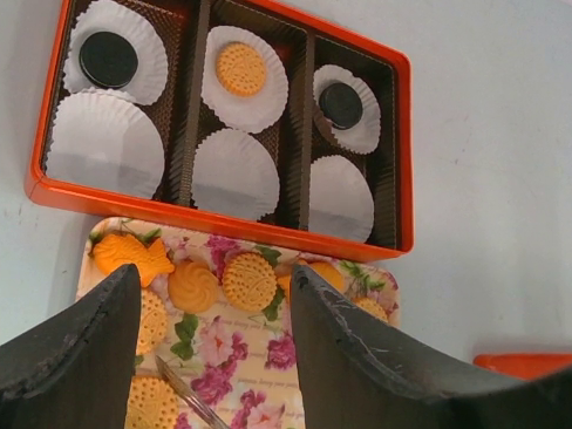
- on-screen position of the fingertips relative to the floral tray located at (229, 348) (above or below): above
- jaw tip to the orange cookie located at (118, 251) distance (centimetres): 22.8
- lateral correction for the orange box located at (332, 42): right
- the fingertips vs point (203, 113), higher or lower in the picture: lower
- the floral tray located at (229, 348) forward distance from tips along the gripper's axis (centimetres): 9.3
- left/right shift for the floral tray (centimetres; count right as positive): 1.0
